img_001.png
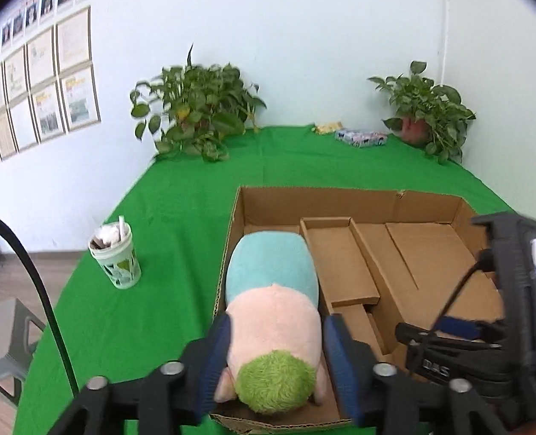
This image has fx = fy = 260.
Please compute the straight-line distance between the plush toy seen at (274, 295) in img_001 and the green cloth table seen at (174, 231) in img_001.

~317mm

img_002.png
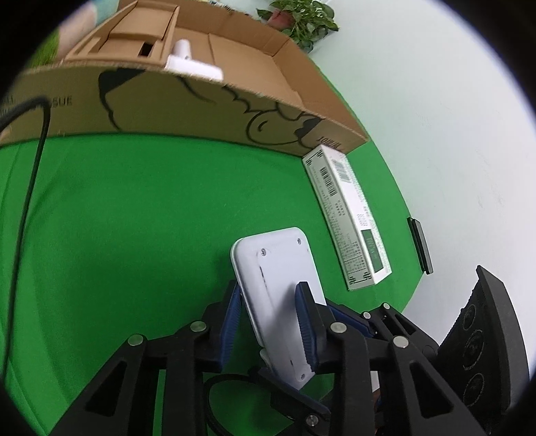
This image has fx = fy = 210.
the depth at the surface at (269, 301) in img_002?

~112mm

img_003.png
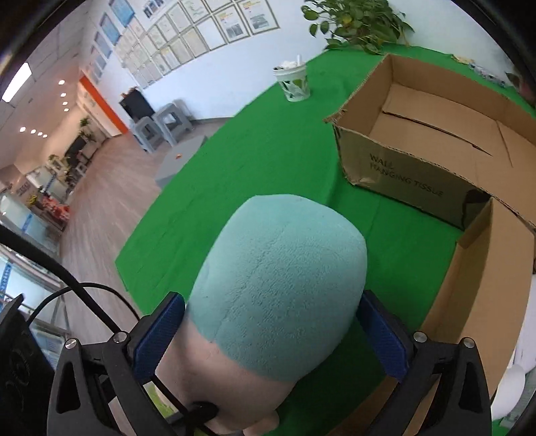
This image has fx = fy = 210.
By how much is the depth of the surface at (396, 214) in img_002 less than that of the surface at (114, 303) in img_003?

1224mm

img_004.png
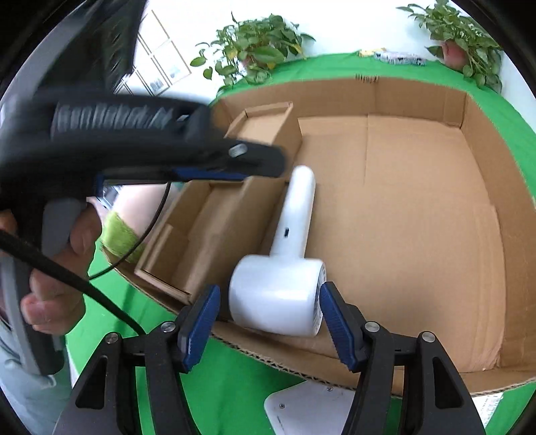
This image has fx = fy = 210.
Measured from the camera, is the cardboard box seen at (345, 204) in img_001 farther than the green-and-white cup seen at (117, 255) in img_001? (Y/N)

Y

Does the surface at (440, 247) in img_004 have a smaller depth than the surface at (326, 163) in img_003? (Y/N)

Y

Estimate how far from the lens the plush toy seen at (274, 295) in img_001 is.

~214mm

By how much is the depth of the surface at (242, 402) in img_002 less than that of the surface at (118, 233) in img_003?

2185mm

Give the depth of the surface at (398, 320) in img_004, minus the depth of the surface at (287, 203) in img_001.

-327mm

